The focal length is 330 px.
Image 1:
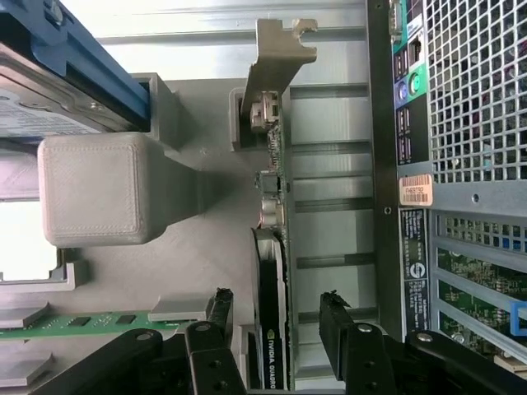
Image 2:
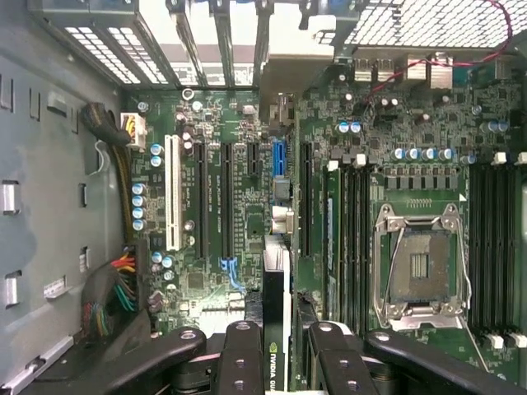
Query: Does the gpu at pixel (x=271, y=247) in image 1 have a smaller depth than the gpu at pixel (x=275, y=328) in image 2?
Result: No.
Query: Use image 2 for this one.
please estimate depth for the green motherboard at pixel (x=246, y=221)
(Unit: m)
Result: 0.257 meters.
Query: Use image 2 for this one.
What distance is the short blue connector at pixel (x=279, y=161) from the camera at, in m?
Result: 0.249 meters.
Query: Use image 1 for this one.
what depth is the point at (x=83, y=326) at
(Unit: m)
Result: 0.200 meters.
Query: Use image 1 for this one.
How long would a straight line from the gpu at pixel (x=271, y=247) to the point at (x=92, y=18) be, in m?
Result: 0.203 meters.
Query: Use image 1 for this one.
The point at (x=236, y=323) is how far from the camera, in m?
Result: 0.226 meters.
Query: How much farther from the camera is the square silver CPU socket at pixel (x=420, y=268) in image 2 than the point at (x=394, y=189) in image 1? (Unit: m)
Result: 0.053 meters.
